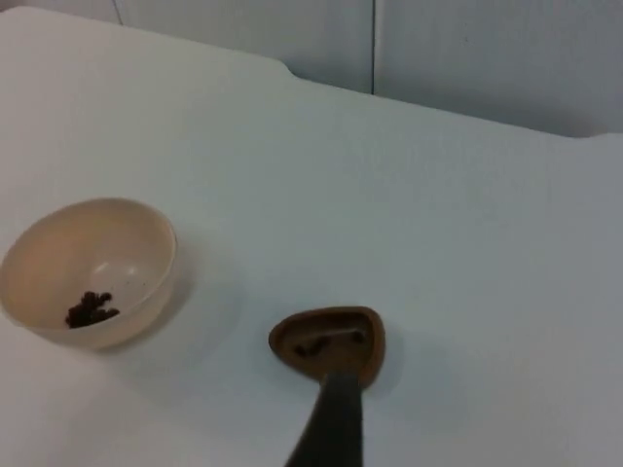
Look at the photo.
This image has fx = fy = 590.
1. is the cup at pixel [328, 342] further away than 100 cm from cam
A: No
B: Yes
A
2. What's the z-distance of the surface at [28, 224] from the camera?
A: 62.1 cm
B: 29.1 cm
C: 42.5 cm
A
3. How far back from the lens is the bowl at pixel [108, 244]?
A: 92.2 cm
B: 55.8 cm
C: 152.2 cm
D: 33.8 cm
B
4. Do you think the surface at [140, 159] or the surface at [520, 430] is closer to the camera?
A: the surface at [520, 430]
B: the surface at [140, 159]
A
